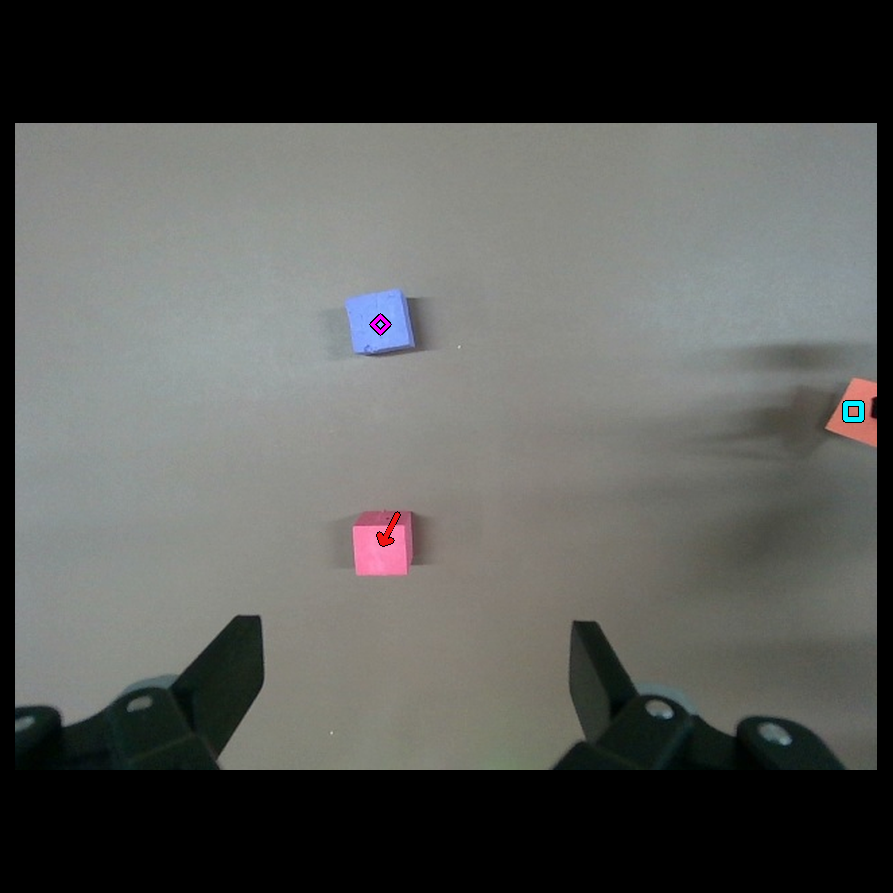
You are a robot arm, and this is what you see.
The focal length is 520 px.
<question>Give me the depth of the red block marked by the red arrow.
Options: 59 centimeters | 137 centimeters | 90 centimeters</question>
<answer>59 centimeters</answer>
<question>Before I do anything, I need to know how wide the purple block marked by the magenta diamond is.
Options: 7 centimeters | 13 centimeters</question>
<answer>7 centimeters</answer>
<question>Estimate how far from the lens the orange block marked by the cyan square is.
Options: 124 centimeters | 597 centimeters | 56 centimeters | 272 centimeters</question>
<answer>56 centimeters</answer>
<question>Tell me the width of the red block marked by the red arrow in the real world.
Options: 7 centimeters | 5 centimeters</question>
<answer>7 centimeters</answer>
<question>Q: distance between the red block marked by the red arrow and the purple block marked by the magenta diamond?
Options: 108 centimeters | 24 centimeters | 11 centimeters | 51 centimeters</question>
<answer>24 centimeters</answer>
